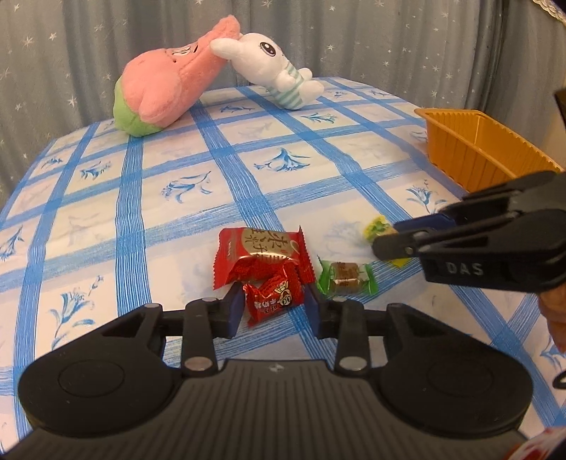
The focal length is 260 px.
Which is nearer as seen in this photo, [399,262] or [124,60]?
[399,262]

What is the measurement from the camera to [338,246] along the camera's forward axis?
205 mm

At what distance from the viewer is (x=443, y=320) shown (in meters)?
0.152

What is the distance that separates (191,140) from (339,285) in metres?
0.285

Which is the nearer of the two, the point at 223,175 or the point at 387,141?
the point at 223,175

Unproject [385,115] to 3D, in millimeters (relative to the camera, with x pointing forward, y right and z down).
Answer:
(426, 200, -200)

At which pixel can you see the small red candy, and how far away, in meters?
(274,299), 0.154 meters

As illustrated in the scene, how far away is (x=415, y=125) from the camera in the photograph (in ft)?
1.301

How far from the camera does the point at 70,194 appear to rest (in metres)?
0.258

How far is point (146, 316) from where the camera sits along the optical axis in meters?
0.082

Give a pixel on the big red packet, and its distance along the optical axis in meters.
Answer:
[262, 255], 0.165 meters

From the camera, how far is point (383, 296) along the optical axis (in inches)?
6.74

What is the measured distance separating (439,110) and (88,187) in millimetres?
483

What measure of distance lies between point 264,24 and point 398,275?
0.639 meters

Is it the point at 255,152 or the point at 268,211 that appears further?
the point at 255,152

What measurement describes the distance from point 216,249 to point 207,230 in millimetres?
23

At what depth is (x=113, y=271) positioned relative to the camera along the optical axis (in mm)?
182

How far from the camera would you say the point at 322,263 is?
7.05 inches

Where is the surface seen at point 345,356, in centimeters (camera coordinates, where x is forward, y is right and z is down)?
(6.3, 1.9, 3.6)
